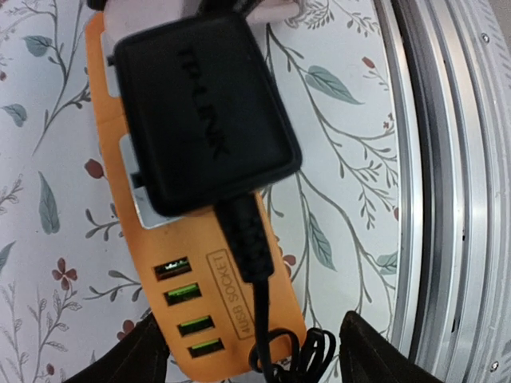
- Can you tell which is nearer the fingertips, the orange power strip at pixel (200, 298) or the floral cloth at pixel (73, 299)?
- the orange power strip
- Shift needed to aim at the black plug adapter at pixel (213, 136), excluding any forward motion?
- left 0.6 cm; up 7.7 cm
- What's the range from the camera to the black plug adapter at pixel (213, 136)?
- 4.1 cm
